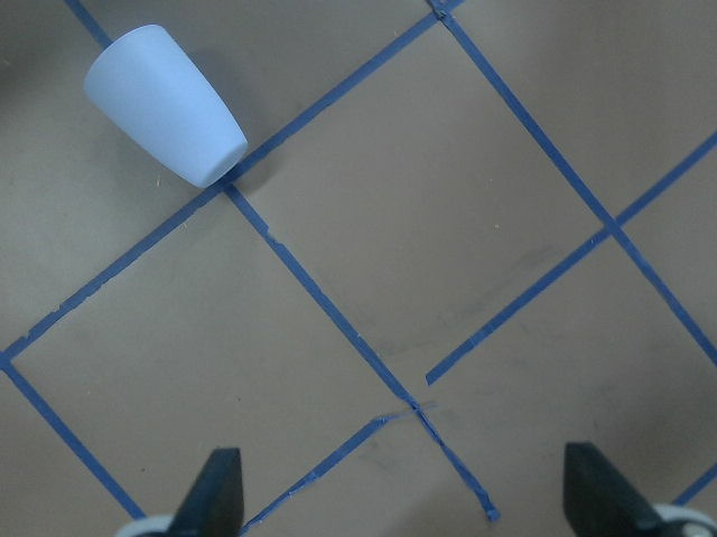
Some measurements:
Q: From where this photo was taken, how far away is pixel (462, 217)? Roughly is fine.
A: ~455 millimetres.
Q: How much distance separates the camera from pixel (622, 317)? Roughly is fine.
A: ~464 millimetres.
Q: Compute the depth of pixel (338, 322) in camera coordinates. Roughly is fine.
A: ~451 millimetres.
